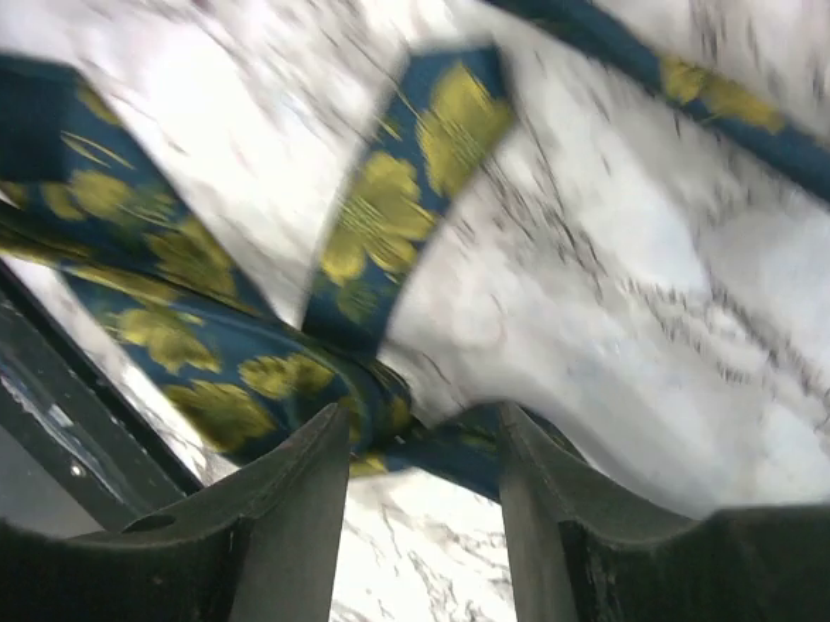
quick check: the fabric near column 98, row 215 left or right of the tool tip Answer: left
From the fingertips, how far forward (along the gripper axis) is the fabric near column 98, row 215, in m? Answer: 0.105
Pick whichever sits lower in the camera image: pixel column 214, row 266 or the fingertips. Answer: the fingertips
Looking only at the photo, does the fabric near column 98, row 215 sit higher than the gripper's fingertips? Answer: yes
